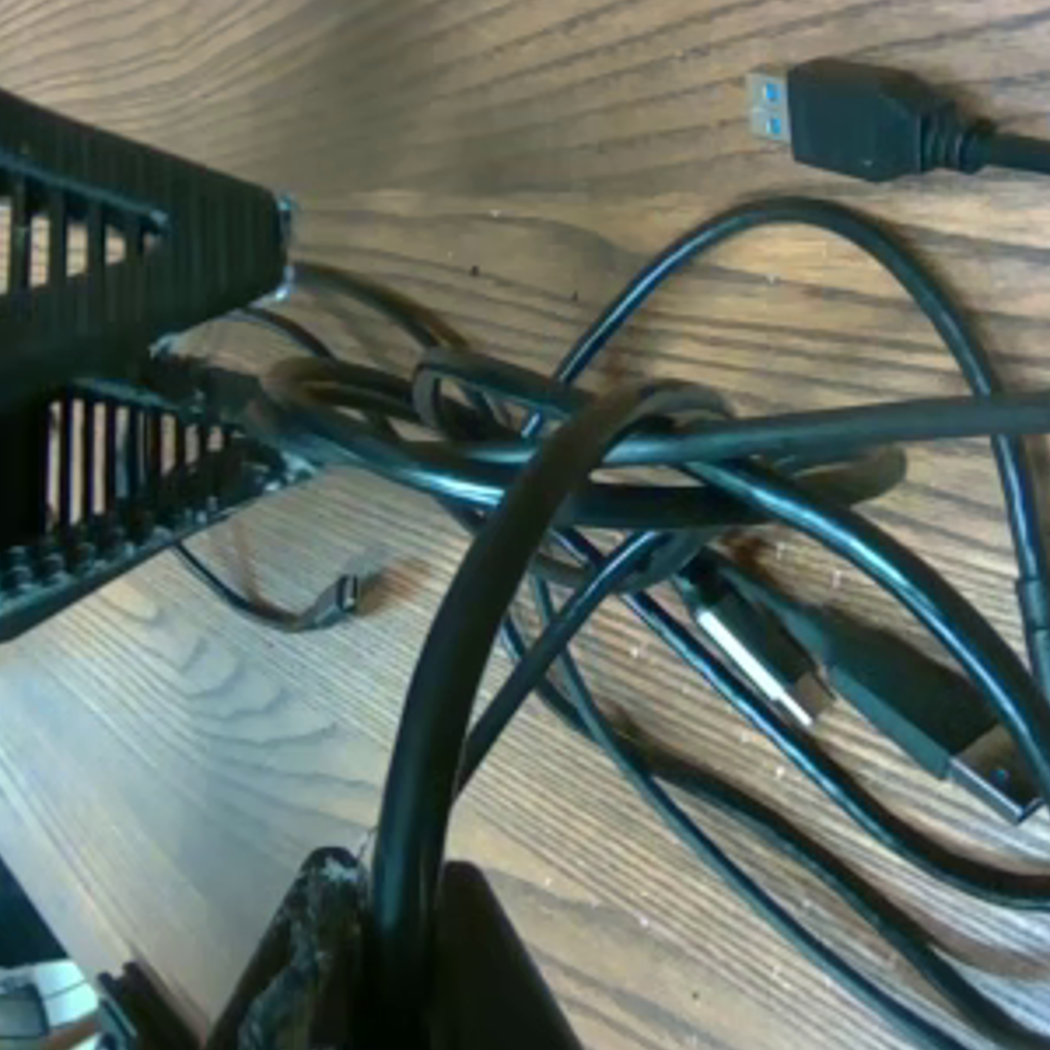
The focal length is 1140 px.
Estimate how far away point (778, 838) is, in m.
0.223
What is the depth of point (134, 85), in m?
0.414
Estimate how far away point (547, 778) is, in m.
0.280
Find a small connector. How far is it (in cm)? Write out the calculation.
Position in the image: (869, 124)
Edge pixels: (850, 172), (876, 67)
Size in pixels = sqrt((876 - 850)^2 + (172 - 67)^2) = 108 px
Real size: about 1.6 cm
Distance = focal length * real size / size in pixels = 1140 * 1.6 / 108 = 16.9 cm
